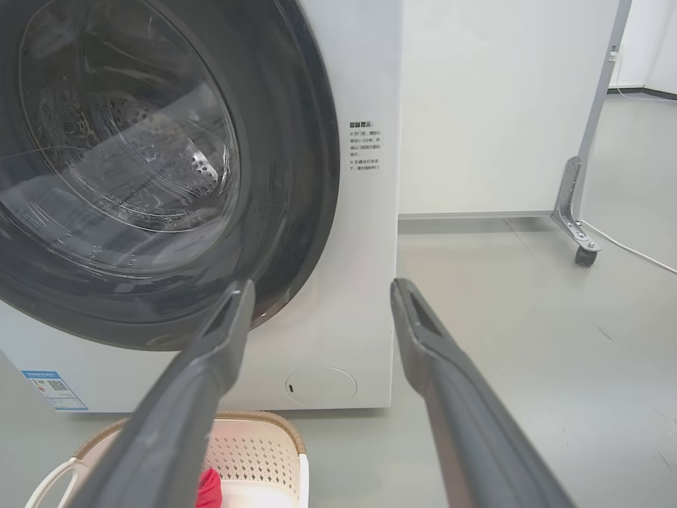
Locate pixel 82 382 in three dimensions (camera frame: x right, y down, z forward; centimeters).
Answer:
(-39.8, 20.0, 51.9)

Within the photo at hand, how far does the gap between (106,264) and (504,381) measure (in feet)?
2.135

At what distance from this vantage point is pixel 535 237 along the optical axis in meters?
1.074

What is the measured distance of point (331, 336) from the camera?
46.7cm

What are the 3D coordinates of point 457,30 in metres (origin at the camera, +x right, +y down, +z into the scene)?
(0.266, -0.497, 0.814)

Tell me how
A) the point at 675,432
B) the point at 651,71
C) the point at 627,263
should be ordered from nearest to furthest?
the point at 675,432
the point at 627,263
the point at 651,71

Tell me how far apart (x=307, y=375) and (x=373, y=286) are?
18.4 cm

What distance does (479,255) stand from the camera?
39.85 inches

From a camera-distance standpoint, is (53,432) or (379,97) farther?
(53,432)

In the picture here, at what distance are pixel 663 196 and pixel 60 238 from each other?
1.704 meters

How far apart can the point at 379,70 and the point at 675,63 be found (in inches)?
135.08

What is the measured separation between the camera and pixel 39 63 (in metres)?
0.341

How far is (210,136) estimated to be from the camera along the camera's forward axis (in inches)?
14.33

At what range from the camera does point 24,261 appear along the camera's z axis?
0.398 meters

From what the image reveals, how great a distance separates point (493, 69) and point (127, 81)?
798 mm

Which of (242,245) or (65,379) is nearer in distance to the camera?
(242,245)

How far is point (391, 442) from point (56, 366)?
1.723 ft

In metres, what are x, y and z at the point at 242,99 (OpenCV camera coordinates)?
(-0.083, -0.134, 0.314)

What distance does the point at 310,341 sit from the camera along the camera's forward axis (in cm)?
47.0

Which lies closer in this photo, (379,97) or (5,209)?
(379,97)

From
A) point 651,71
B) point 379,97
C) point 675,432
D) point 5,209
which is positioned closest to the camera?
point 379,97

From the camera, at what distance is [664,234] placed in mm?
1009

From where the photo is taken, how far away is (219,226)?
38.6 centimetres
